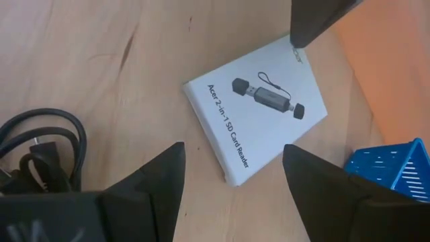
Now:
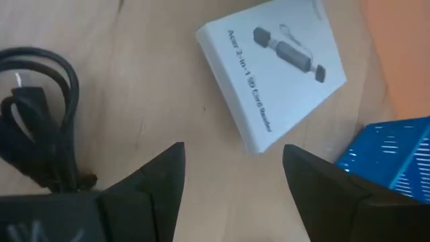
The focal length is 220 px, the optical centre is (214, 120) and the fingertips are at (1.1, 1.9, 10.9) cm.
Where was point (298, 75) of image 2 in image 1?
[276, 115]
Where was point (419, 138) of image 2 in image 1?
[403, 163]
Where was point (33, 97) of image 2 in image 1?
[47, 152]
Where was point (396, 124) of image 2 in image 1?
[384, 149]
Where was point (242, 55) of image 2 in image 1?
[221, 104]
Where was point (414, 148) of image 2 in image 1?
[400, 171]
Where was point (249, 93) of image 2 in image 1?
[228, 135]
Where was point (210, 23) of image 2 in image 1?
[193, 80]
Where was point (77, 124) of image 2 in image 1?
[84, 172]
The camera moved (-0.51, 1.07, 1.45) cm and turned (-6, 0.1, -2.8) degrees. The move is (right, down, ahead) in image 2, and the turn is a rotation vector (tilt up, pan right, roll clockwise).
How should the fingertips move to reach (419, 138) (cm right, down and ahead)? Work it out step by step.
Same point in image 1: (403, 163)
Lens distortion: small
Corrected for the turn = (403, 163) rotated by (6, -0.1, 2.8) degrees = (397, 148)
Shift in x = 397 - 419 = -22 px
Pixels from centre = 397 - 214 = 183 px
Depth = (focal length · move right - pixels from centre · move ahead) / shift = (220 · (-0.51) - 183 · 1.45) / (-22) = (-112.2 - 265.35) / (-22) = -377.55 / (-22) = 17.2 cm
Right of the camera ≈ 16.2 cm
Down from the camera ≈ 1.4 cm
Offset = (right, down, depth) - fingertips = (16.2, 1.4, 17.2) - (1.1, 1.9, 10.9) = (15.1, -0.5, 6.3) cm
If I closed now, would that point be between the fingertips? no
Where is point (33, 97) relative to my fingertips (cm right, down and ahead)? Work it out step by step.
Same point in image 1: (47, 152)
Lens distortion: small
Corrected for the turn = (47, 152) rotated by (6, -0.1, 2.8) degrees = (47, 121)
Shift in y = 121 - 97 = 24 px
Pixels from centre = 121 - 120 = 1 px
Depth = (focal length · move down - pixels from centre · move ahead) / shift = (220 · 1.07 - 1 · 1.45) / 24 = (235.4 - 1.45) / 24 = 233.95 / 24 = 9.7 cm
Right of the camera = (x - centre x) · depth / focal length = (33 - 214) · 9.7 / 220 = -8.0 cm
Down from the camera = (y - centre y) · depth / focal length = (97 - 120) · 9.7 / 220 = -1.0 cm
Offset = (right, down, depth) - fingertips = (-8.0, -1.0, 9.7) - (1.1, 1.9, 10.9) = (-9.1, -2.9, -1.2) cm
If I closed now, would that point be between the fingertips? no
